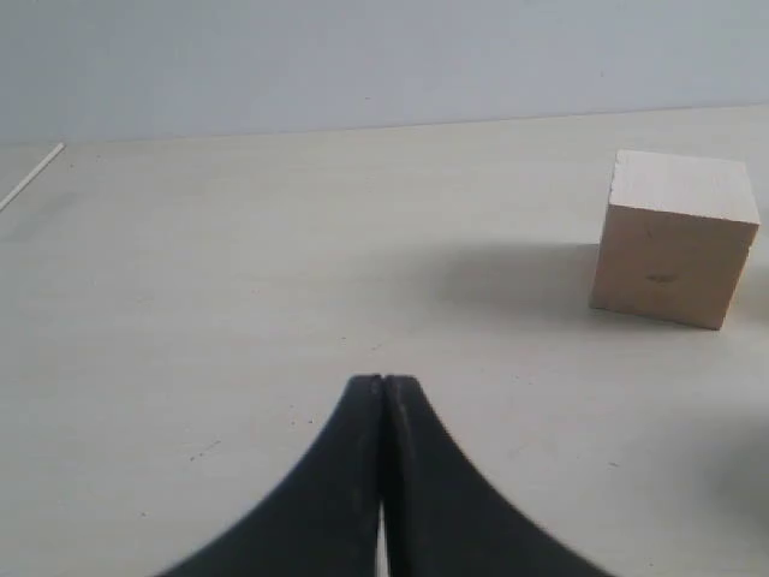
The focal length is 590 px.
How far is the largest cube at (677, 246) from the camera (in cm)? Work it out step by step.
Actual size ≈ 10.3 cm
Opposite edges: (664, 320), (693, 158)
Size in the image = √((693 − 664)² + (320 − 158)²) = 165 px
Distance = focal length × actual size / size in the image = 590 × 10.3 / 165 = 36.8 cm
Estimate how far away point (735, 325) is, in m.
0.355
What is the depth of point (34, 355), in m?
0.385
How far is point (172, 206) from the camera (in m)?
0.531
